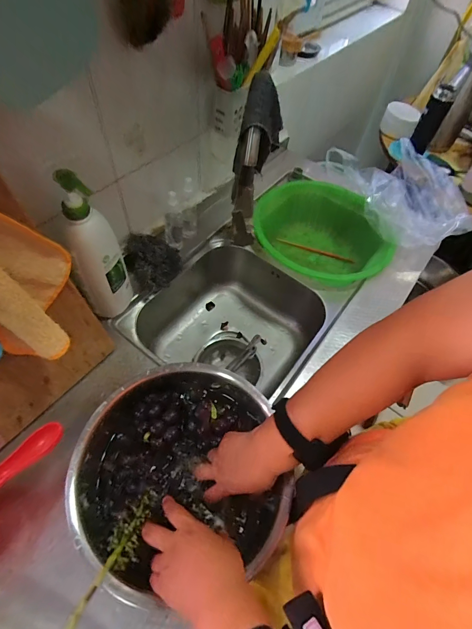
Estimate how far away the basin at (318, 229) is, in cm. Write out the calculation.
Edges: (255, 202), (390, 261)
Physical size ≈ 38.9 cm
Apparent size = √((390 − 255)² + (261 − 202)²) = 147 px
Focal length ≈ 330 px
Distance = focal length × physical size ÷ apparent size = 330 × 38.9 ÷ 147 = 87.3 cm
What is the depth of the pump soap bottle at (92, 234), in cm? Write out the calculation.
Edges: (68, 169), (112, 318)
Physical size ≈ 26.1 cm
Apparent size = √((112 − 68)² + (318 − 169)²) = 155 px
Distance = focal length × physical size ÷ apparent size = 330 × 26.1 ÷ 155 = 55.6 cm
